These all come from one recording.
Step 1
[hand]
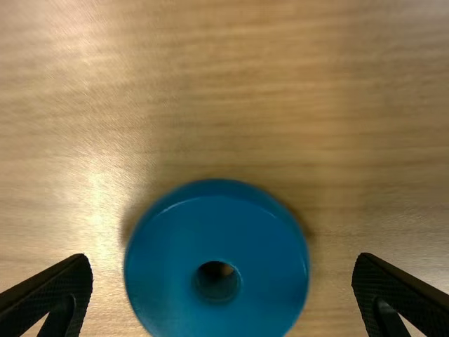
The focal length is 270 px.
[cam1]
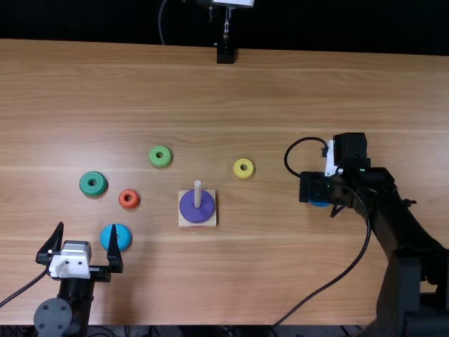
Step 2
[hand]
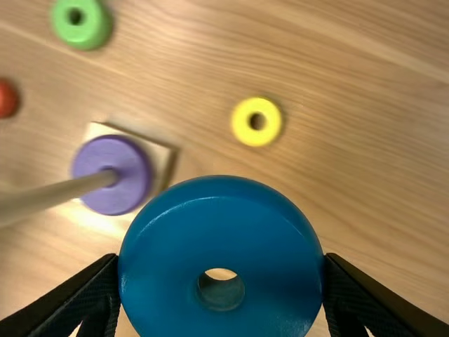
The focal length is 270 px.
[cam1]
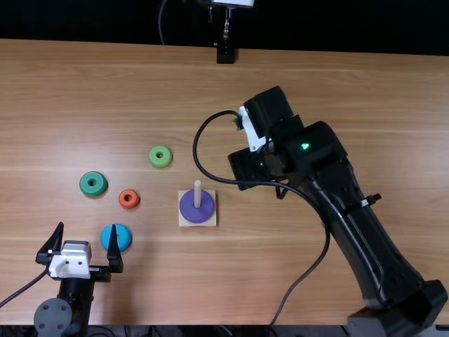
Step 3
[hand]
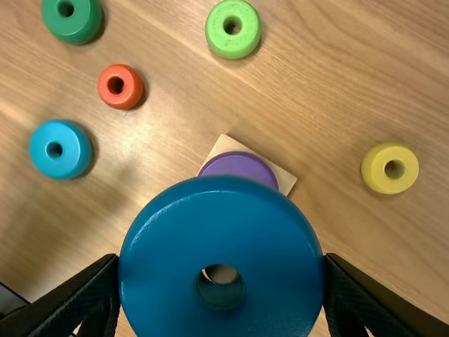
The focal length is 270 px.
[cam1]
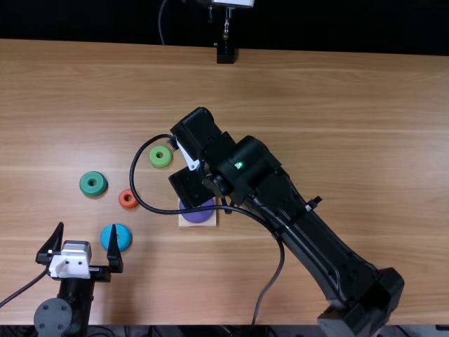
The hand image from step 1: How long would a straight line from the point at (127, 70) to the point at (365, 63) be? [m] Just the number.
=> 0.087
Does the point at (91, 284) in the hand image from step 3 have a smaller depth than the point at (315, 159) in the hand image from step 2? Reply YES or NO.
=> YES
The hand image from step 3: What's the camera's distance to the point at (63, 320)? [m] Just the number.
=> 0.066
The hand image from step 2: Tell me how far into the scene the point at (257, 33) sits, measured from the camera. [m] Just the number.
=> 0.268
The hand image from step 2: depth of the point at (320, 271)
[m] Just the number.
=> 0.076
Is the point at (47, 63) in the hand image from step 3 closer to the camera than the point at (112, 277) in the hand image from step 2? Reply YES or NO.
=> NO
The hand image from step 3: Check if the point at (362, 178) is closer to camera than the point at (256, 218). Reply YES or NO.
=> NO
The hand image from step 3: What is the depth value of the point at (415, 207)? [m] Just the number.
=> 0.270
